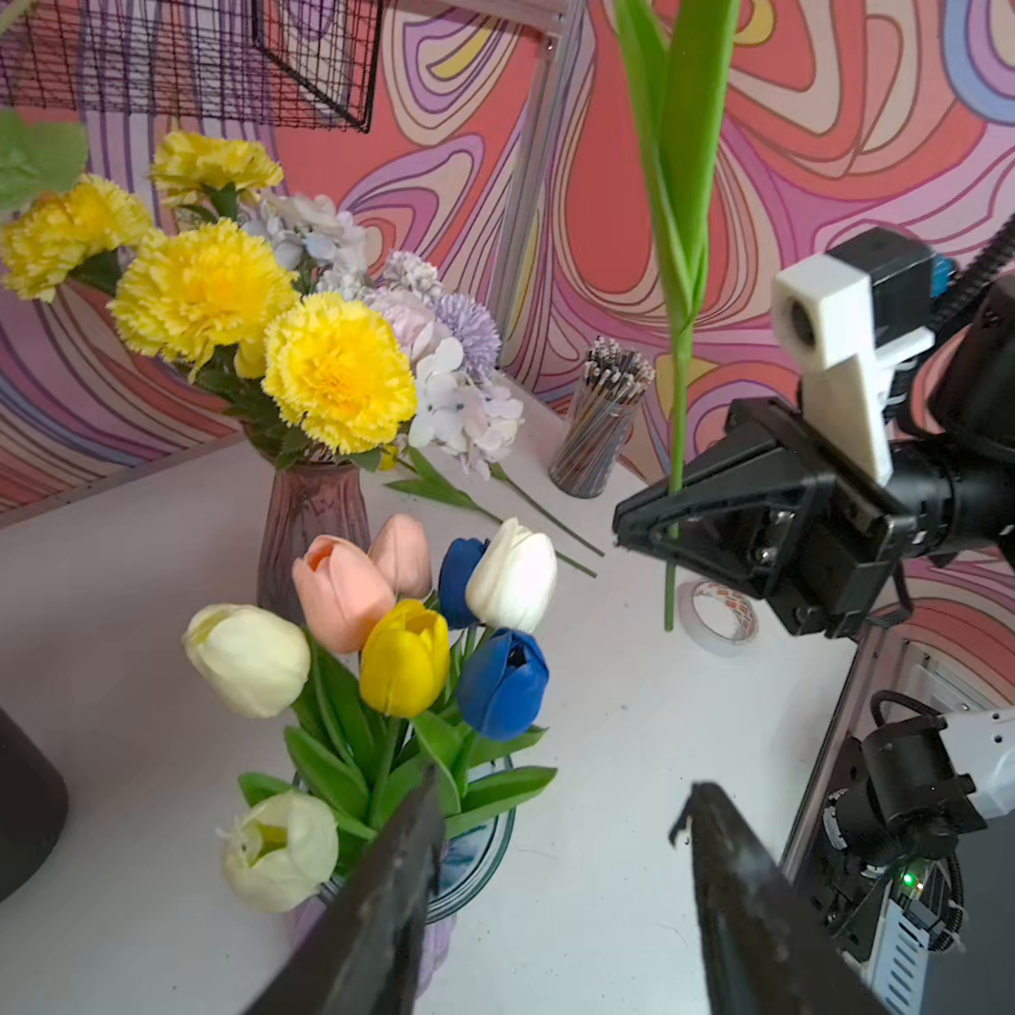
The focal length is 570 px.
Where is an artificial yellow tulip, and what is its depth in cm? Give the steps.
Location: (408, 646)
Opposite edges: (365, 645), (447, 673)
Size in pixels = sqrt((447 - 365)^2 + (673 - 645)^2) = 87 px
True size: about 3.1 cm
Distance from the camera = focal length * true size / size in pixels = 570 * 3.1 / 87 = 20.3 cm
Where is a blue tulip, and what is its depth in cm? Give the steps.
Location: (498, 692)
Opposite edges: (487, 737), (516, 631)
Size in pixels = sqrt((516 - 487)^2 + (737 - 631)^2) = 110 px
True size: about 3.9 cm
Distance from the camera = focal length * true size / size in pixels = 570 * 3.9 / 110 = 20.2 cm
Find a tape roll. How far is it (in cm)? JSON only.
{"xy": [718, 636], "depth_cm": 64.6}
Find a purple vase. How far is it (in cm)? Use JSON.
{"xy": [317, 502], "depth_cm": 43.6}
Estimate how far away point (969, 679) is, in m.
0.74
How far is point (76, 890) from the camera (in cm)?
36.5
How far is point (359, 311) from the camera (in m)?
0.28
